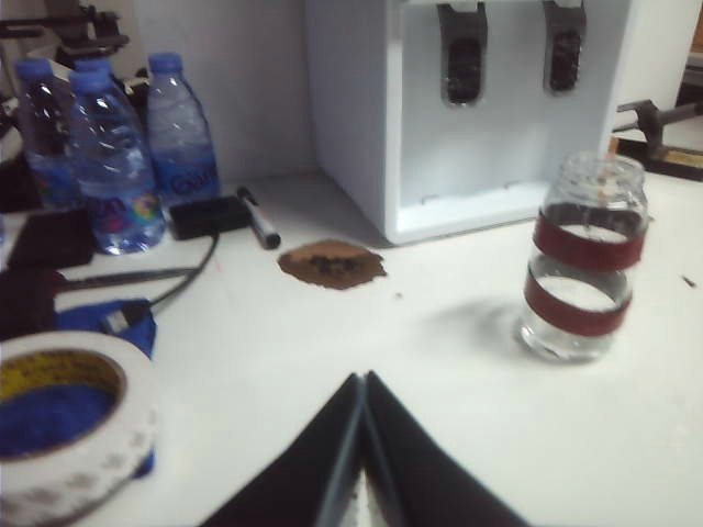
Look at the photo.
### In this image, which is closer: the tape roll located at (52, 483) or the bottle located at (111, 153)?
The tape roll.

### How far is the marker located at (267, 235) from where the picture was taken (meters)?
The camera is 0.500 m from the marker located at (267, 235).

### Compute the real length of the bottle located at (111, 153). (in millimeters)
168 mm, roughly.

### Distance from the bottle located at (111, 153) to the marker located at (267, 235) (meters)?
The distance is about 0.160 m.

